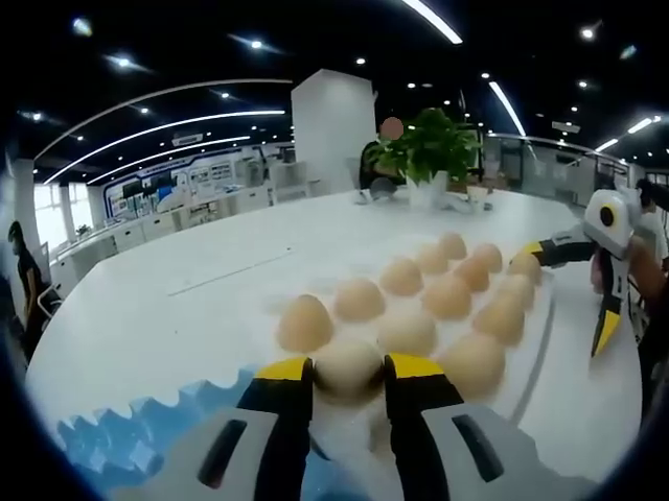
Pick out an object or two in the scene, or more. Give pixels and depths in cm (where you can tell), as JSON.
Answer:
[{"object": "large round white table", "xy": [157, 304], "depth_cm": 24.4}, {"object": "pale egg", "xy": [348, 358], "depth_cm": 10.2}, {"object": "white tray", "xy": [538, 346]}, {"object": "blue egg tray", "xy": [110, 438]}, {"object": "potted plant", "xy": [429, 151], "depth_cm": 55.4}]

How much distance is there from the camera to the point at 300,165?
2.910m

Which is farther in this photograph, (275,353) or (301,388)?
(275,353)

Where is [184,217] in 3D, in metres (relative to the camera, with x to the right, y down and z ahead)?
(-1.861, -0.433, 2.083)

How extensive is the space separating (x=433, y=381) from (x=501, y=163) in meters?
6.362

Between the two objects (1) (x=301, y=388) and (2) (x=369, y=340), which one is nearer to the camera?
(1) (x=301, y=388)

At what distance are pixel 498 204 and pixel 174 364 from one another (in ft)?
3.601

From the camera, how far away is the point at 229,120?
3.891 metres

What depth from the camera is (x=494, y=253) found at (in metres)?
0.213

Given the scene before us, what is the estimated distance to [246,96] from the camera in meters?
3.219

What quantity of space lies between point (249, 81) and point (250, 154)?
6.911 feet

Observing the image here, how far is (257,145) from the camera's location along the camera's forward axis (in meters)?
4.549

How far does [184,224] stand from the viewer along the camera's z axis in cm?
209.6

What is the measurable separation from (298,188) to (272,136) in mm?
2898

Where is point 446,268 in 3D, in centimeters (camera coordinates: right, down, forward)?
(11.2, 1.5, 22.3)

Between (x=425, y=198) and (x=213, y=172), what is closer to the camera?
(x=425, y=198)

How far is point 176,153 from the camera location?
363.9cm

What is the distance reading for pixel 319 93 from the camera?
2.720 m
